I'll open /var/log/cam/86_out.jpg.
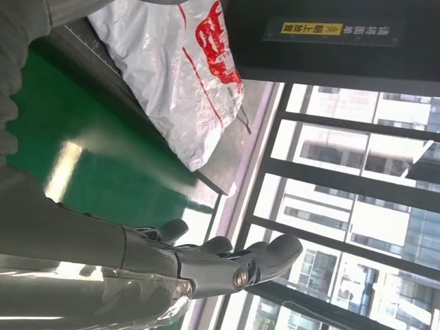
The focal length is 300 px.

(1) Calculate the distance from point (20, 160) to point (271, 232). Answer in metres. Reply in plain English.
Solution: Taking depth into account, point (20, 160) and point (271, 232) are 2.750 metres apart.
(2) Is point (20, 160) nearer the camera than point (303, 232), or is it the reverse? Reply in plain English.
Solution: Comparing how far point (20, 160) and point (303, 232) are from the camera, the nearer is point (20, 160).
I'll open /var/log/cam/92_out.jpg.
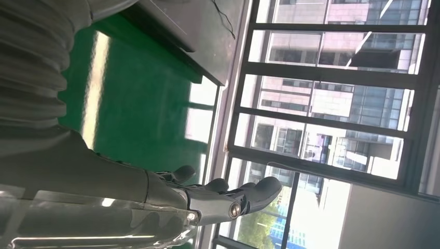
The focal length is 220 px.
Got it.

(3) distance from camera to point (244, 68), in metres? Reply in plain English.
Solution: The distance between the lens and point (244, 68) is 3.158 metres.
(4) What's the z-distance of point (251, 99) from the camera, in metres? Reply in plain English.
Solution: Point (251, 99) has a depth from the camera of 3.103 metres.
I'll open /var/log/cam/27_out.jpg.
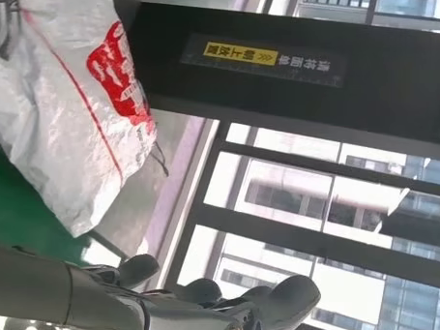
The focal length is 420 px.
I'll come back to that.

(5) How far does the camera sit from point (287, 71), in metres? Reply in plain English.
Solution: The image puts point (287, 71) at a depth of 0.502 metres.
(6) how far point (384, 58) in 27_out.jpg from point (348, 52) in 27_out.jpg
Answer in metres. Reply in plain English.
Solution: Point (348, 52) in 27_out.jpg lies at a distance from point (384, 58) in 27_out.jpg of about 0.041 metres.
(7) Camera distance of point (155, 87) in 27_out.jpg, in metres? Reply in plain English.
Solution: Point (155, 87) in 27_out.jpg appears at a camera distance of 0.520 metres.
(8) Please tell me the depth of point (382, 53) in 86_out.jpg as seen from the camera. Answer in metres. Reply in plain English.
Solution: The estimated depth of point (382, 53) in 86_out.jpg from the camera is 0.413 metres.
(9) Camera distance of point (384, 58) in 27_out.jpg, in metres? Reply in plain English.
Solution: The z-distance from the camera to point (384, 58) in 27_out.jpg is 0.488 metres.
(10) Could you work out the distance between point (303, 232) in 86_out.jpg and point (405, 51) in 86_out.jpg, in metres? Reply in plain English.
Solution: The straight-line distance between point (303, 232) in 86_out.jpg and point (405, 51) in 86_out.jpg is 2.603 metres.
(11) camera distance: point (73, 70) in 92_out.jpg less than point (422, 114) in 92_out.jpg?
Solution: Yes.
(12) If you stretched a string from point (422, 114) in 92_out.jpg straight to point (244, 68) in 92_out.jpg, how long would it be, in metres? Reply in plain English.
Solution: Taking depth into account, point (422, 114) in 92_out.jpg and point (244, 68) in 92_out.jpg are 2.088 metres apart.
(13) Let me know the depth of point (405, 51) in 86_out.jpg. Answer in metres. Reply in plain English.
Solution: The camera is separated from point (405, 51) in 86_out.jpg by 0.402 metres.
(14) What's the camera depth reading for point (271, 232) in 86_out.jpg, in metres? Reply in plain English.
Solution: From the lens, point (271, 232) in 86_out.jpg is about 2.919 metres away.
